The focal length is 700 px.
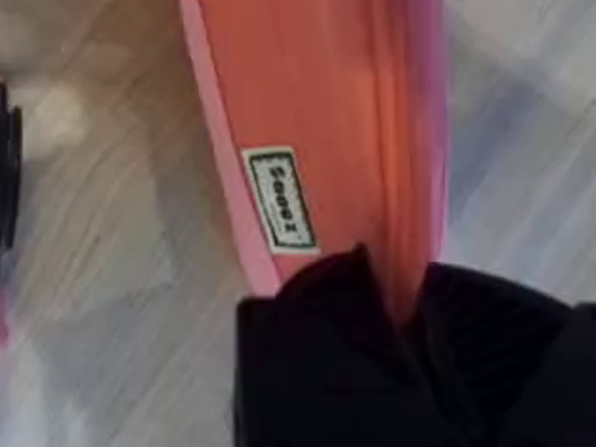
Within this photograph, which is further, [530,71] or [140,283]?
[530,71]

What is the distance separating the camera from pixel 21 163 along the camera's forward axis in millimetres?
227

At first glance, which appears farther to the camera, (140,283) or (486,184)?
(486,184)

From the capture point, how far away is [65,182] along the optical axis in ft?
0.77

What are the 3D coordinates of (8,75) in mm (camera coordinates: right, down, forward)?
(-96, -49, 222)

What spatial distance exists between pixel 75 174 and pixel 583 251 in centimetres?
22.4

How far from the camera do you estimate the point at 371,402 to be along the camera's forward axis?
0.12 m

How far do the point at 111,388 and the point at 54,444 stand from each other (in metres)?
0.03

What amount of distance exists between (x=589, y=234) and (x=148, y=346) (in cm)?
20.1

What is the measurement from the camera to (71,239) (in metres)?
0.24

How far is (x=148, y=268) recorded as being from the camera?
0.25 meters

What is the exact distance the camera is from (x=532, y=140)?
12.03 inches

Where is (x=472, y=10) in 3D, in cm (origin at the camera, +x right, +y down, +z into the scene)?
(6.8, -8.4, 28.6)

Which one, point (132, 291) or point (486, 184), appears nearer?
point (132, 291)

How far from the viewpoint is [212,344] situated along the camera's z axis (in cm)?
26.3

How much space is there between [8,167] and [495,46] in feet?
0.64

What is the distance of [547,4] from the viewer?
0.30 m

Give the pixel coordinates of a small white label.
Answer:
(279, 199)
